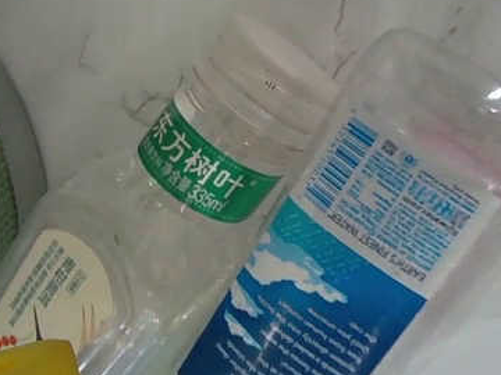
A speaker who always confuses left and right asks for 'the left one' of the white-capped bottle @ (169, 214) and the blue-labelled bottle @ (362, 256) in this picture. Which do they actually want, the blue-labelled bottle @ (362, 256) or the white-capped bottle @ (169, 214)? -> The blue-labelled bottle
Is it false or true that the white-capped bottle @ (169, 214) lies on the side of the blue-labelled bottle @ (362, 256) opposite the right? -> True
